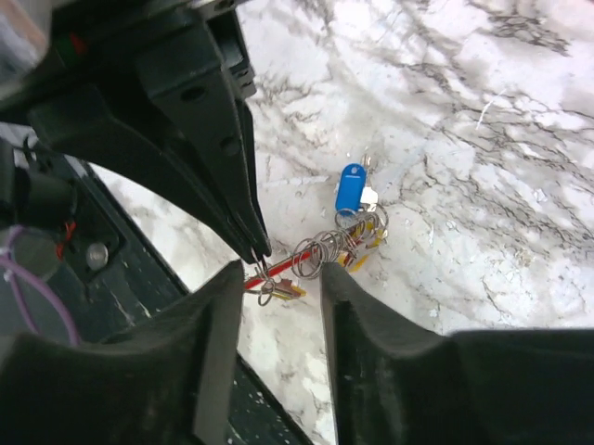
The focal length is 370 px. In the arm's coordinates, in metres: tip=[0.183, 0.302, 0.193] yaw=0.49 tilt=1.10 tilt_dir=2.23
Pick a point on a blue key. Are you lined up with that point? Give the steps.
Blue key: at (354, 175)
Where the gripper would land, going straight down: (355, 282)
Offset right in the image ~ 0.007 m
Offset up in the image ~ 0.088 m
Image right, in the arm's axes = (cos(yaw), sin(yaw)) = (cos(0.49), sin(0.49)) = (0.882, 0.471)
Image up, in the arm's axes = (-sin(yaw), cos(yaw)) = (-0.471, 0.882)
Move = offset right * image right + offset up * image up = 0.007 * (0.882, 0.471) + 0.088 * (-0.471, 0.882) = (-0.035, 0.081) m
Goal = tip + move = (0.183, 0.302) + (-0.035, 0.081) = (0.148, 0.383) m
Length of the move = sqrt((-0.035)**2 + 0.081**2) = 0.088 m
Lined up (within 0.02 m)? 0.088 >= 0.02, so no
